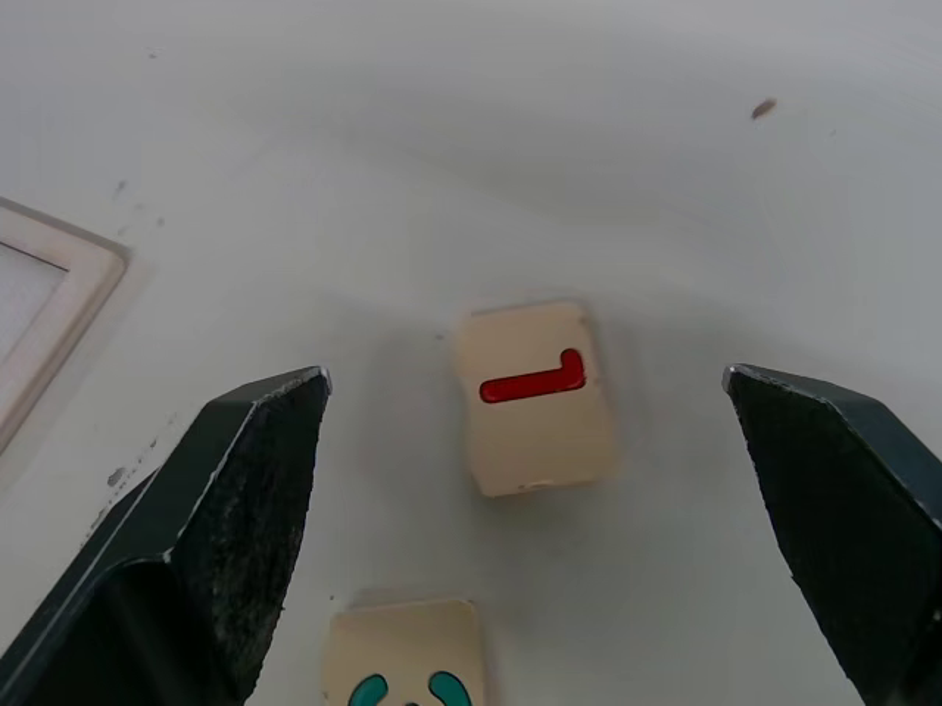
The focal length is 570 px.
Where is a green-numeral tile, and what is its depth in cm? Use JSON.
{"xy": [402, 655], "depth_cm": 10.1}
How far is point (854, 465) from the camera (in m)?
0.07
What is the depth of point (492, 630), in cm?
10.2
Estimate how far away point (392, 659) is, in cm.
10.1
